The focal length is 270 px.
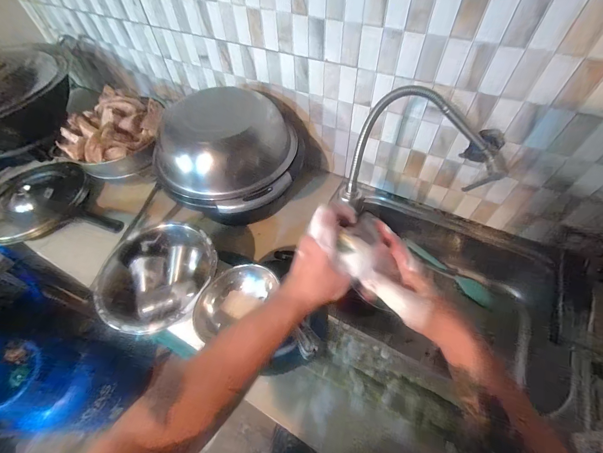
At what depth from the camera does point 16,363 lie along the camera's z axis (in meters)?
0.918

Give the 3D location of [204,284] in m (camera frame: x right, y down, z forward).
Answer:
(-0.185, 0.110, 0.525)

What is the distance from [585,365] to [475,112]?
49.9cm

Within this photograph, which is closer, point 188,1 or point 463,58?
point 463,58

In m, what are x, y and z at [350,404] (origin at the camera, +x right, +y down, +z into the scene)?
(0.088, 0.315, 0.486)

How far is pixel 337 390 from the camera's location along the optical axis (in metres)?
0.494

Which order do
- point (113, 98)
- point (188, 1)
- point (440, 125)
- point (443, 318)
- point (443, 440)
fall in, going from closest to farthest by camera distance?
1. point (443, 318)
2. point (443, 440)
3. point (440, 125)
4. point (188, 1)
5. point (113, 98)

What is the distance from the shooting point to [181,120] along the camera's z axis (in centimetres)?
58.8

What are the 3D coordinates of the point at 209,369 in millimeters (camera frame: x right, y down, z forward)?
(-100, 156, 299)

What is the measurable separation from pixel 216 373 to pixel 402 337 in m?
0.514

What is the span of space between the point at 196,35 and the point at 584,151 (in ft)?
2.797

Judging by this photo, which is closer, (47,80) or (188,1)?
(188,1)

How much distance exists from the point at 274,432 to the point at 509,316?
1027 millimetres

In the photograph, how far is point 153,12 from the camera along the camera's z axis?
692 millimetres

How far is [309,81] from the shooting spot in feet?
2.071

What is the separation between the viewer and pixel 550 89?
1.430ft

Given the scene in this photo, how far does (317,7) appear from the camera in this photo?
50.6 cm

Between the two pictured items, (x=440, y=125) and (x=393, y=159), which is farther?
(x=393, y=159)

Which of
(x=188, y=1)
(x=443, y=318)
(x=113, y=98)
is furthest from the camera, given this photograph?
(x=113, y=98)

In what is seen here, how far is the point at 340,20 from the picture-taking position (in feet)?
1.665

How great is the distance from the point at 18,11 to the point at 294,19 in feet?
3.577

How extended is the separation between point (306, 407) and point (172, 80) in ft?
3.090

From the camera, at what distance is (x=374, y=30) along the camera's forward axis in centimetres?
49.5
